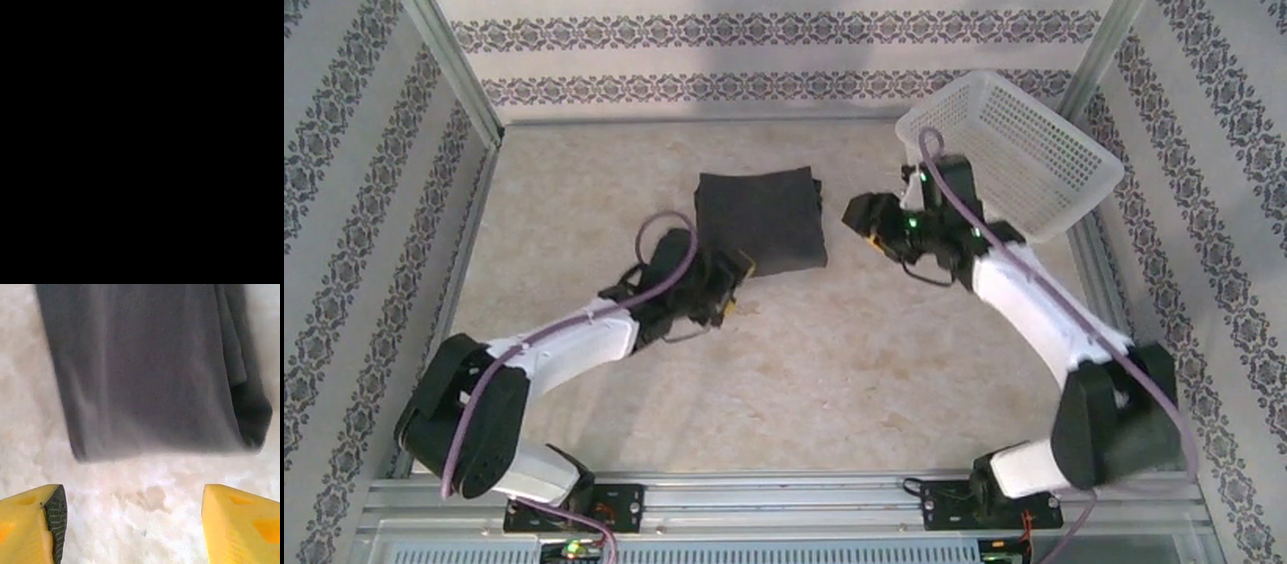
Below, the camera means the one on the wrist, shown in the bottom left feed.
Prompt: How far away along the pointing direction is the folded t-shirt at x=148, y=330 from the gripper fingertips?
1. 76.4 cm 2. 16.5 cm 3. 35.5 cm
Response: 2

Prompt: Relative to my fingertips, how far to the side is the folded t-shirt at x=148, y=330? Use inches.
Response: right: 0.5 in

